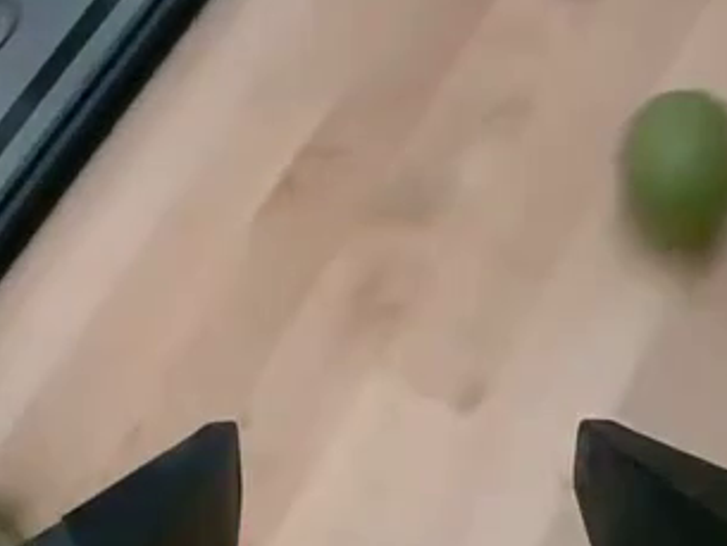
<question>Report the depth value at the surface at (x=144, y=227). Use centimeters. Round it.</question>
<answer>39 centimeters.</answer>
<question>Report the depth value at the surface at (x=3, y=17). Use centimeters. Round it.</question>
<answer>189 centimeters.</answer>
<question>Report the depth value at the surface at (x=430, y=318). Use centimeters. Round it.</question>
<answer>33 centimeters.</answer>
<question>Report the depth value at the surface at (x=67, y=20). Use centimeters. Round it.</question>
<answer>182 centimeters.</answer>
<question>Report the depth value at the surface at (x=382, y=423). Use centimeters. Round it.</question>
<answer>32 centimeters.</answer>
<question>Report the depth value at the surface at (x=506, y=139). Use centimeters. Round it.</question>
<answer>37 centimeters.</answer>
